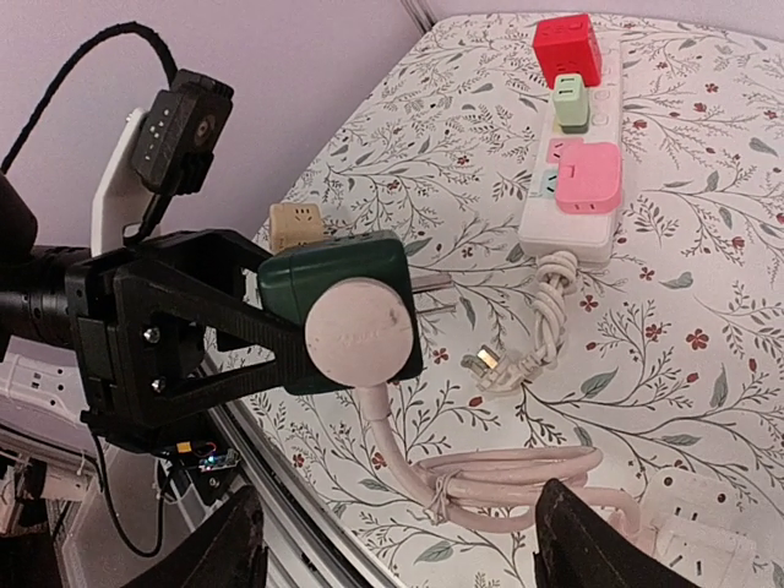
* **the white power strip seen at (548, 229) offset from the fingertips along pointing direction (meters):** 0.251
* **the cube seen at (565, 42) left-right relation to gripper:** right
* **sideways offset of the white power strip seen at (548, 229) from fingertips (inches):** 5.0 right
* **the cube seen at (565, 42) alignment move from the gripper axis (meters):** 0.168 right, 0.169 up
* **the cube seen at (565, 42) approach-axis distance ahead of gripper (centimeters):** 34.1
